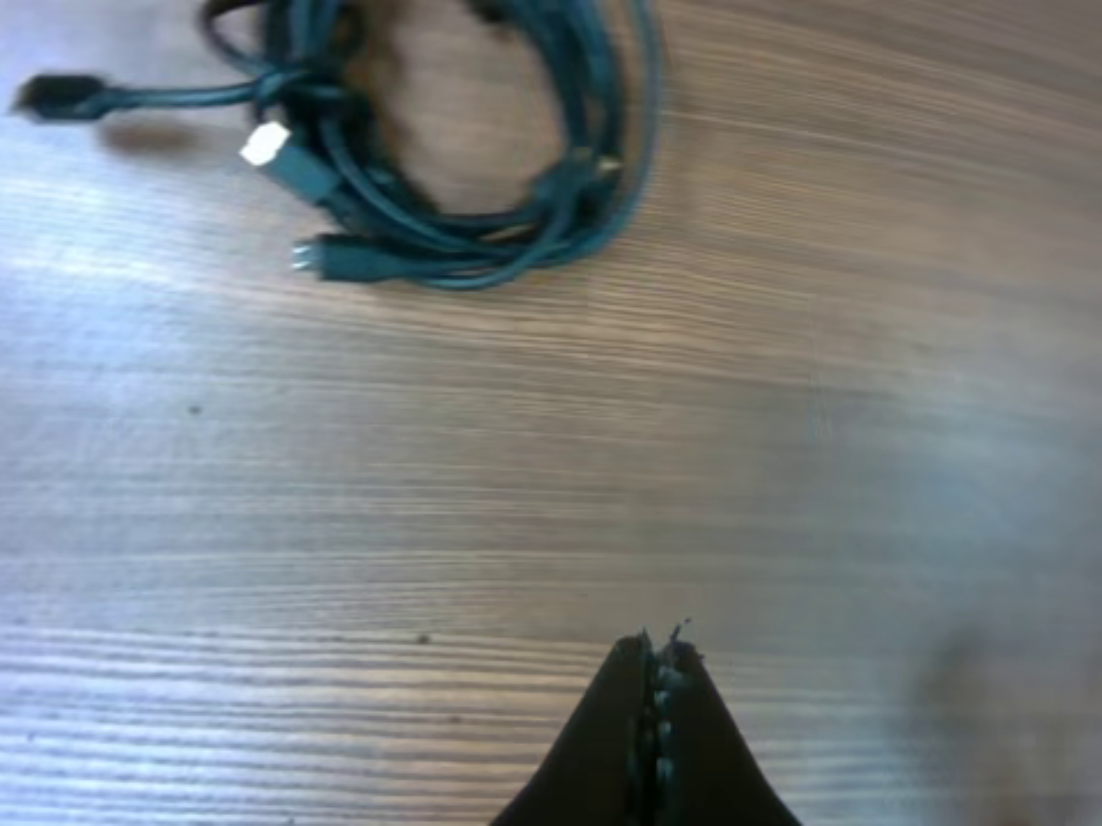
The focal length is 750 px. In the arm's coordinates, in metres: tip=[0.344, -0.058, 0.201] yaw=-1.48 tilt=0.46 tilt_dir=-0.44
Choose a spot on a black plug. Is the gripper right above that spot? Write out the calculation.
Black plug: pixel (60, 99)
Spot straight below the gripper: (531, 465)
Gap right in the picture: about -0.149 m
Gap up in the picture: about 0.123 m
Picture right, in the arm's axes = (cos(yaw), sin(yaw)) = (cos(-1.48), sin(-1.48)) = (0.091, -0.996)
Picture up, in the arm's axes = (-sin(yaw), cos(yaw)) = (0.996, 0.091)
Move = gap right * picture right + gap up * picture up = -0.149 * (0.091, -0.996) + 0.123 * (0.996, 0.091) = (0.109, 0.160) m
New position = tip + move = (0.344, -0.058) + (0.109, 0.160) = (0.453, 0.102) m
Length of the move = sqrt(0.109^2 + 0.160^2) = 0.194 m
Lined up (within 0.02 m)? 0.194 >= 0.02, so no
